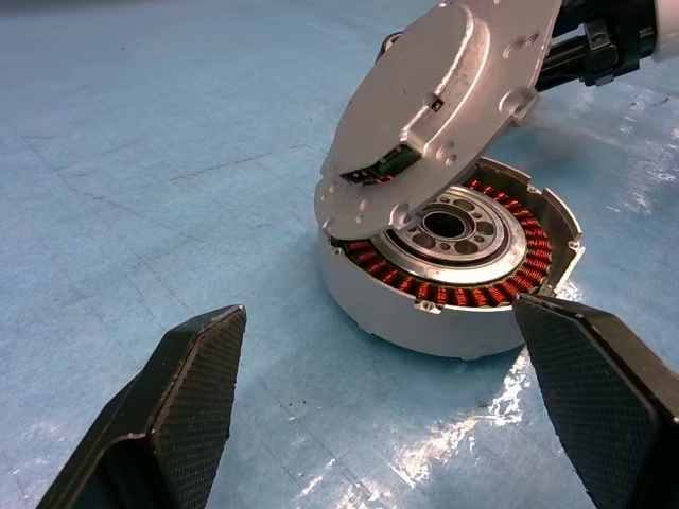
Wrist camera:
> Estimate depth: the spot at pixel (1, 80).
Roughly 25.8 cm.
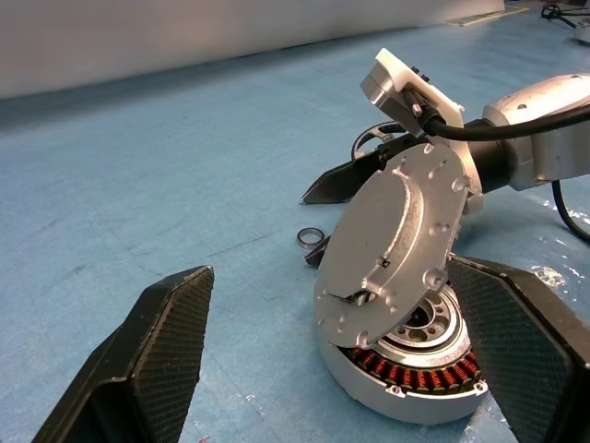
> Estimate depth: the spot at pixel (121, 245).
Roughly 24.3 cm.
